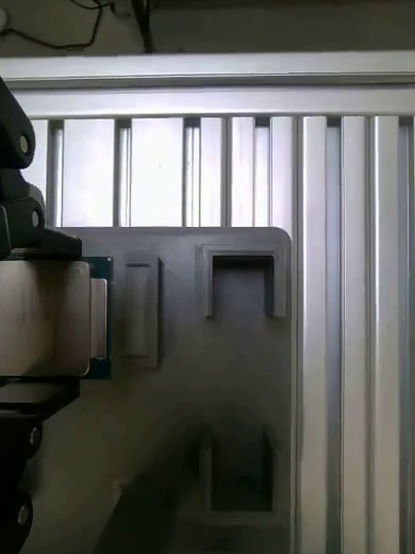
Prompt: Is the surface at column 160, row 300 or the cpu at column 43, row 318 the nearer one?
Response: cpu at column 43, row 318

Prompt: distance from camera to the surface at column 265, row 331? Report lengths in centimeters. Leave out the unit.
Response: 22.5

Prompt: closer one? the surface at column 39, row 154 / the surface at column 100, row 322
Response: surface at column 100, row 322

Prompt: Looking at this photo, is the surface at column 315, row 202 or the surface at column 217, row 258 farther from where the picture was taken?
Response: surface at column 315, row 202

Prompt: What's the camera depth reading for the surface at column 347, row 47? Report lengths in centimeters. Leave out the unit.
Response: 106.9

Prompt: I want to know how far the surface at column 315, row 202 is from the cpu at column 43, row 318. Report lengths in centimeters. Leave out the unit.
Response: 16.0

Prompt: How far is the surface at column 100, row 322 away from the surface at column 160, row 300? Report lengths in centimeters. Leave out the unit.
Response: 8.4

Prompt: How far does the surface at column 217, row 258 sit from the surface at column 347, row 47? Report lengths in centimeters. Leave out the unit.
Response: 109.7

